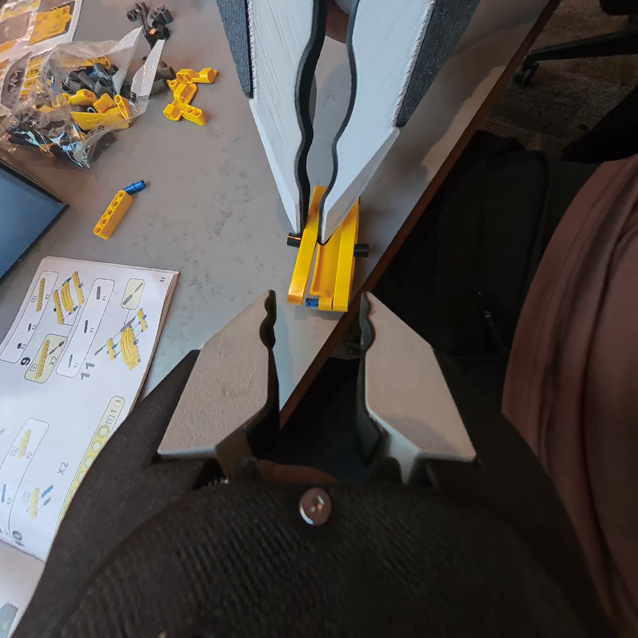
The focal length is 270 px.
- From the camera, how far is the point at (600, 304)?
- 0.165 metres
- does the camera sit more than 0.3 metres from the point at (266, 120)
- nope
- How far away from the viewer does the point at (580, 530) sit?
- 0.156 metres
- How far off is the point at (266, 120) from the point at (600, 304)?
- 0.216 metres
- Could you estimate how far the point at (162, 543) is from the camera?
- 0.045 metres
